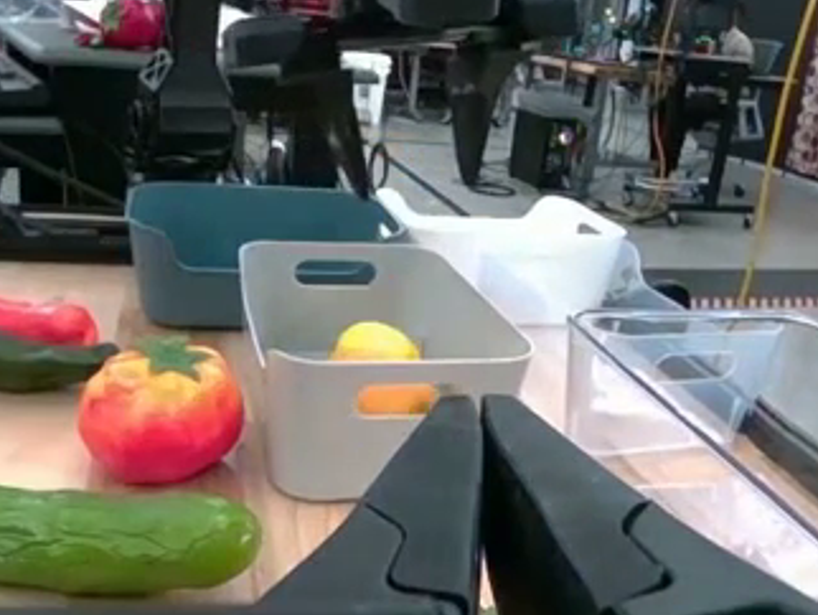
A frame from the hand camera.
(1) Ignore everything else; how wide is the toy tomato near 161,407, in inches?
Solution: 2.9 inches
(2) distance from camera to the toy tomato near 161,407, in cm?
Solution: 39.3 centimetres
